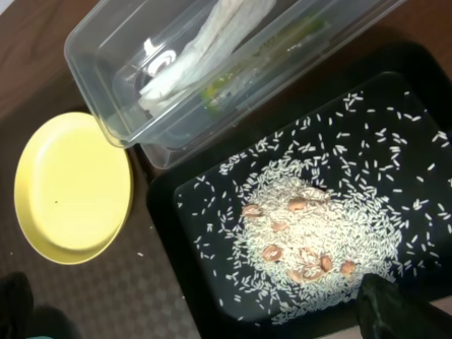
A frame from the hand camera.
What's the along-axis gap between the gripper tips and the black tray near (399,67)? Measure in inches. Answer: 8.6in
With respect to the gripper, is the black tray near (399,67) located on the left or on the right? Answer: Right
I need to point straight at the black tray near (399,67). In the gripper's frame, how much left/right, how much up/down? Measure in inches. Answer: 6.9in right; 1.7in up
